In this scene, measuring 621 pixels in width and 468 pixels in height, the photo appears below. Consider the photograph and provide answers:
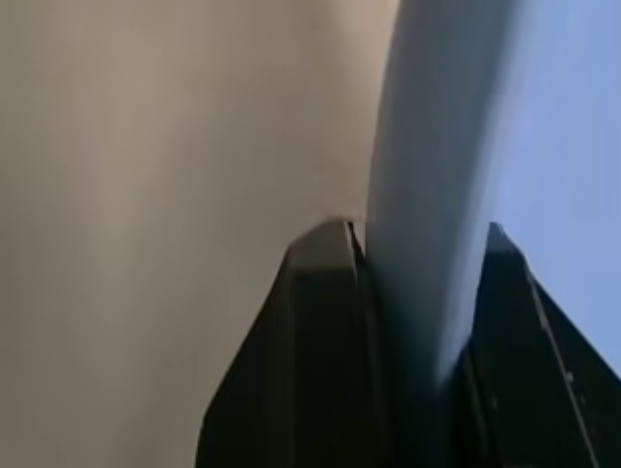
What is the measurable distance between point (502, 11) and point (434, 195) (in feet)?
0.055

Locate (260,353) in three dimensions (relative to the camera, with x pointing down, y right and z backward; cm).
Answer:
(1.0, -0.4, -6.7)

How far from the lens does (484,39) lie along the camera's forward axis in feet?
0.218

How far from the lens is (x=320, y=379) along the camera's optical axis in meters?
0.063

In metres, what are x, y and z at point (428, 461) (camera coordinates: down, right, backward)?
(0.019, 0.010, -0.067)

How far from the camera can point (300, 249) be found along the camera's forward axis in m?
0.076

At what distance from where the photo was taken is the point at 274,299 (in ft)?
0.234

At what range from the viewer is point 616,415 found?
6.3cm

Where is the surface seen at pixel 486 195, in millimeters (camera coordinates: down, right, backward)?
(-3, 15, -66)

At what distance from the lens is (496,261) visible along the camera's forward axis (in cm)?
7.3

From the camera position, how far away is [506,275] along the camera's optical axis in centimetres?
7.1

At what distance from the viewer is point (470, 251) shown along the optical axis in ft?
0.216

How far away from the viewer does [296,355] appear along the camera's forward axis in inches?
2.54
